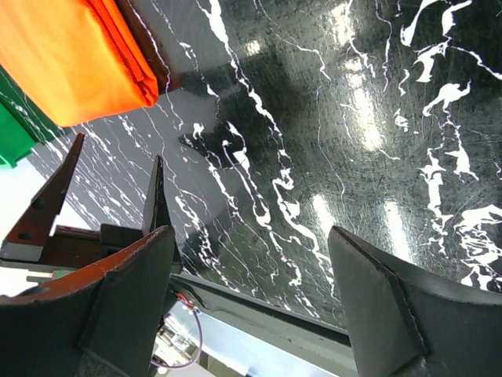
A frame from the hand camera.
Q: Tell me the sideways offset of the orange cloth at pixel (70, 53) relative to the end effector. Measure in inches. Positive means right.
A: -5.8
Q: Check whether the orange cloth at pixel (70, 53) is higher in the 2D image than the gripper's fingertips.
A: yes
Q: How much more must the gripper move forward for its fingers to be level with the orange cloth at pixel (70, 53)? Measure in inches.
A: 6.6
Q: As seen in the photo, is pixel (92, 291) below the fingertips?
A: yes
